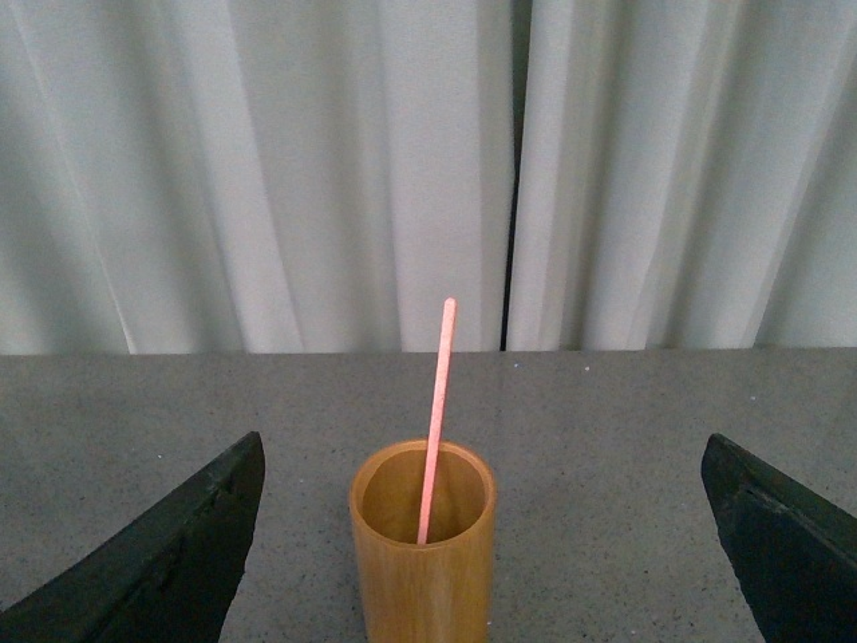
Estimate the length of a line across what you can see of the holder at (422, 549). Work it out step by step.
Real size ≈ 7.3 cm
Opposite edges: (355, 541), (492, 541)
Size in the image = 492 - 355 = 137 px
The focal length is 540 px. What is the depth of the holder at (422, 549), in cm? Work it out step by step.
Distance from the camera = focal length * real size / size in the image = 540 * 7.3 / 137 = 28.8 cm
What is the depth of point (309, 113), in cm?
52.5
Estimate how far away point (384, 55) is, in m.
0.496
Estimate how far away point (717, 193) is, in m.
0.607
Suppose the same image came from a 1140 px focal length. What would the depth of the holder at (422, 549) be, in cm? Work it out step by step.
Distance from the camera = focal length * real size / size in the image = 1140 * 7.3 / 137 = 60.7 cm
